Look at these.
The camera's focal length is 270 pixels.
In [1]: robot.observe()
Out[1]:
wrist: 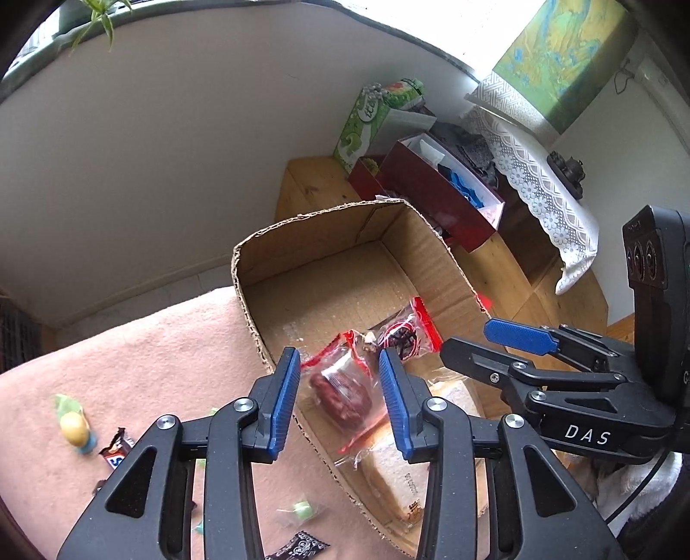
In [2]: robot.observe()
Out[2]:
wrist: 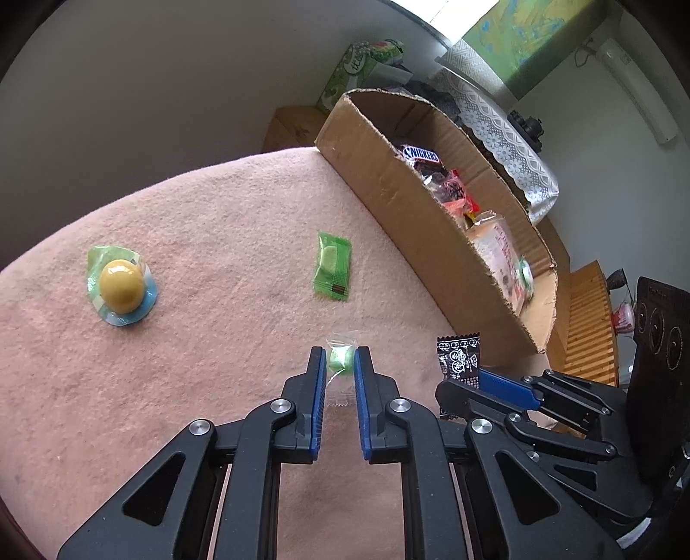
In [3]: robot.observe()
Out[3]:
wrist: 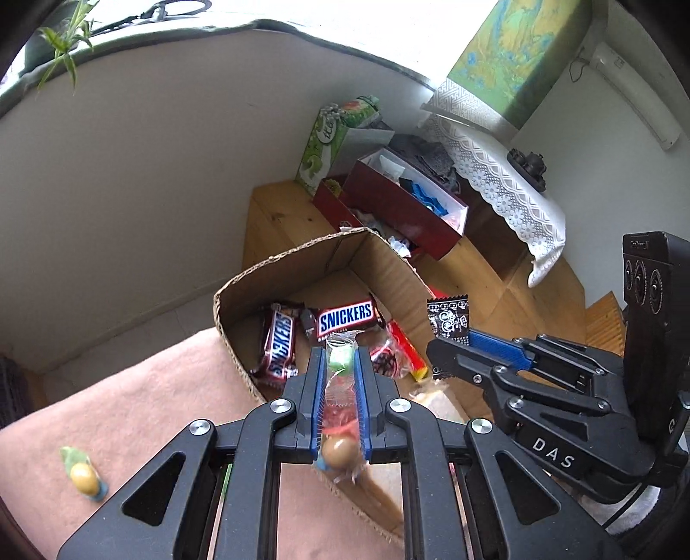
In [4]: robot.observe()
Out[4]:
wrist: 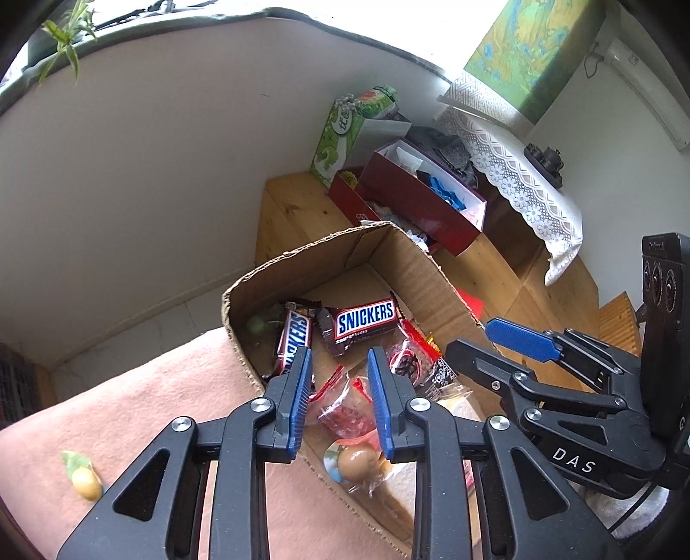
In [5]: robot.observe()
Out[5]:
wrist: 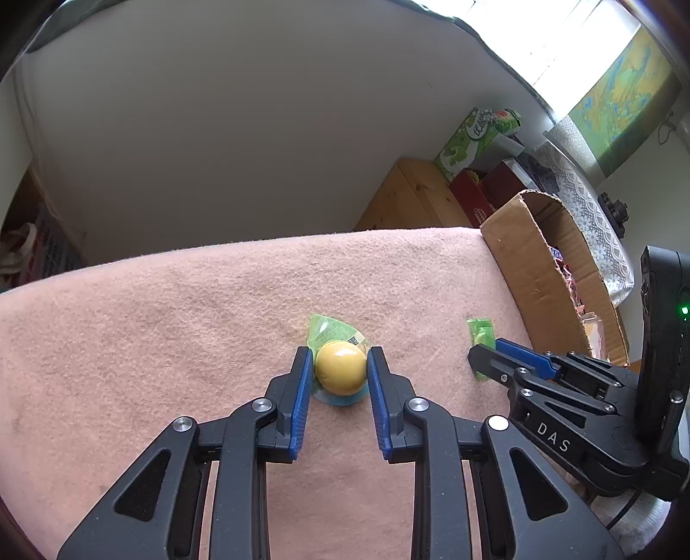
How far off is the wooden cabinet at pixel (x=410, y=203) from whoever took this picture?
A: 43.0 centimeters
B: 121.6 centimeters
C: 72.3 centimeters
C

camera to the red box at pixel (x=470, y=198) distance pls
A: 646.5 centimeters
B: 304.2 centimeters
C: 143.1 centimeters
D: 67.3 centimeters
D

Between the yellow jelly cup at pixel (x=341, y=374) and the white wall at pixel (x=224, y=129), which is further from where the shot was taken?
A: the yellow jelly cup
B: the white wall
B

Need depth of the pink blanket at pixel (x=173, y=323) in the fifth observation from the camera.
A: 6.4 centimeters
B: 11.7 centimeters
B

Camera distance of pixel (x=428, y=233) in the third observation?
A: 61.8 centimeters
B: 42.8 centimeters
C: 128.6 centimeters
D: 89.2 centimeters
A

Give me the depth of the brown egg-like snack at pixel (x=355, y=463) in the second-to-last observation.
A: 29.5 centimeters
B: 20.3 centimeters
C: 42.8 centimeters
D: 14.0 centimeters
D

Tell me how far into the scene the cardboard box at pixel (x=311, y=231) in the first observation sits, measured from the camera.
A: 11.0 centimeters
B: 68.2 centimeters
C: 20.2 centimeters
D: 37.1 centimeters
C

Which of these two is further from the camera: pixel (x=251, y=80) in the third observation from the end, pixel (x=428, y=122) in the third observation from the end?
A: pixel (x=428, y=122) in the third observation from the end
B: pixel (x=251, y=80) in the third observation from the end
A

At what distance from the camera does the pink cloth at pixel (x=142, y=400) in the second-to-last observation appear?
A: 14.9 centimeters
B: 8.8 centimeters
A

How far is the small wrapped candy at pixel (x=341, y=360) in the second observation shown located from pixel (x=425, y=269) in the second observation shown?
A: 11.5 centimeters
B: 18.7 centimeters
A

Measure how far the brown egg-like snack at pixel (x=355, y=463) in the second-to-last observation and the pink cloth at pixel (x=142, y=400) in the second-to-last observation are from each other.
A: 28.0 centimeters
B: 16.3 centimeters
B

